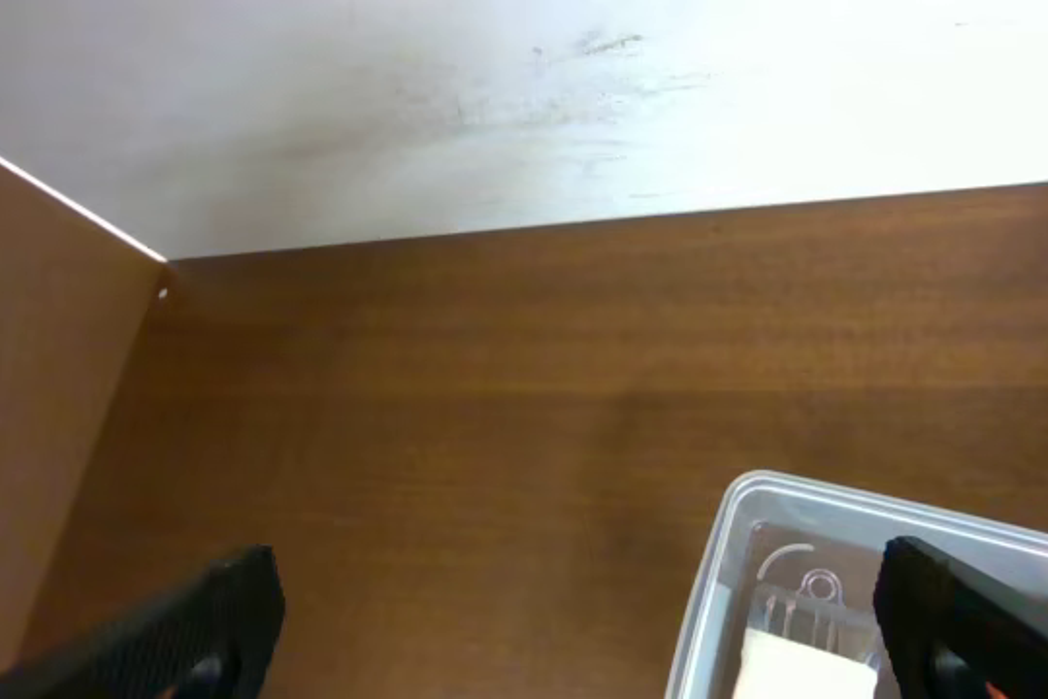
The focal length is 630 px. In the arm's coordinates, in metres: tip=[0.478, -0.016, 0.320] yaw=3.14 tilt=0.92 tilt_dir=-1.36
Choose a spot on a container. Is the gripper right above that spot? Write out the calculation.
Container: at (800, 525)
Where the gripper would land: (730, 627)
Error right in the picture ≈ 0.049 m
Error up in the picture ≈ 0.058 m
Picture right, in the arm's axes = (cos(yaw), sin(yaw)) = (cos(3.14), sin(3.14)) = (-1.000, 0.002)
Picture up, in the arm's axes = (-sin(yaw), cos(yaw)) = (-0.002, -1.000)
Move = error right · picture right + error up · picture up = 0.049 · (-1.000, 0.002) + 0.058 · (-0.002, -1.000) = (-0.049, -0.058) m
New position = tip + move = (0.478, -0.016) + (-0.049, -0.058) = (0.429, -0.074) m
Length of the move = √((-0.049)² + (-0.058)²) = 0.076 m
Lined up (within 0.02 m)? 0.076 ≥ 0.02, so no
